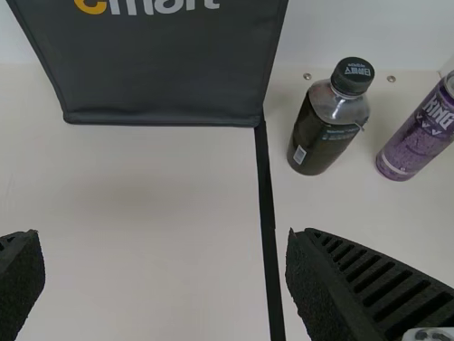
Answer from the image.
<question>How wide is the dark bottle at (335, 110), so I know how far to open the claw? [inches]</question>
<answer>It measures about 2.8 inches.</answer>
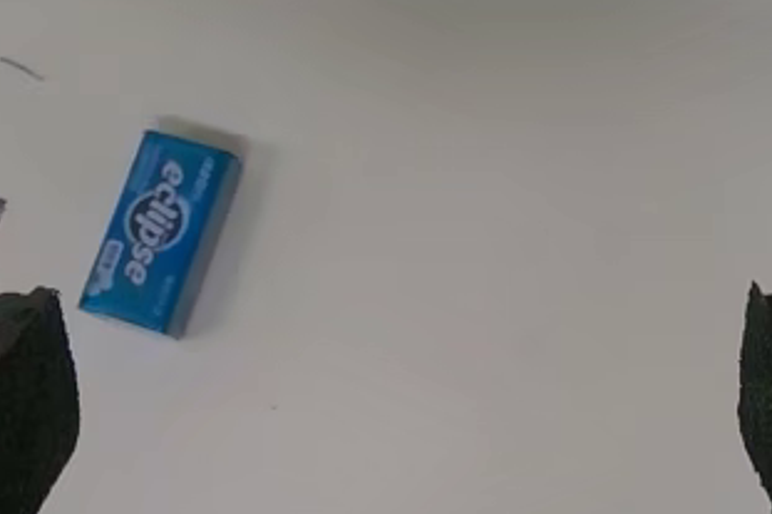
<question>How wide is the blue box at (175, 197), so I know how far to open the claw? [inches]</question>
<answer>It measures about 1.6 inches.</answer>
